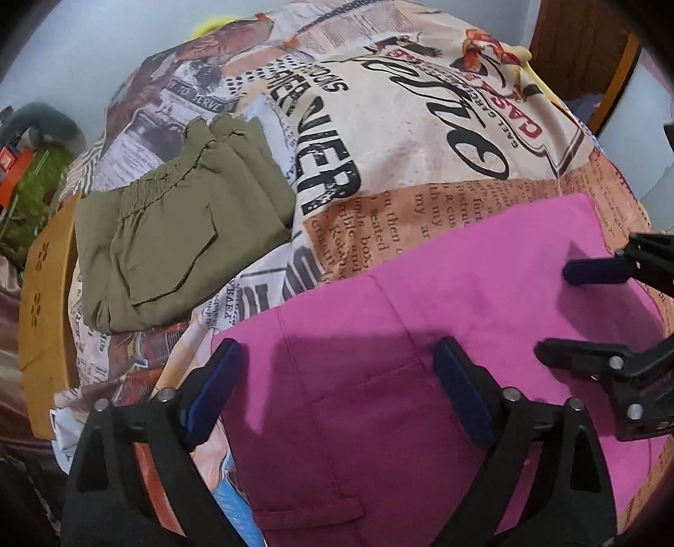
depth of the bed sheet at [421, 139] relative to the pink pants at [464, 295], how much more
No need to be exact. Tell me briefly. Around 4 cm deeper.
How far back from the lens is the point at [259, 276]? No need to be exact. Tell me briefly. Roughly 17 cm.
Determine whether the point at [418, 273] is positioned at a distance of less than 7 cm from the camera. no
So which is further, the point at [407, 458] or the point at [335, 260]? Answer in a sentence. I'd go with the point at [335, 260].
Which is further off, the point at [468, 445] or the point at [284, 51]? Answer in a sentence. The point at [284, 51] is the more distant one.
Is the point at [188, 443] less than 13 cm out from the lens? yes
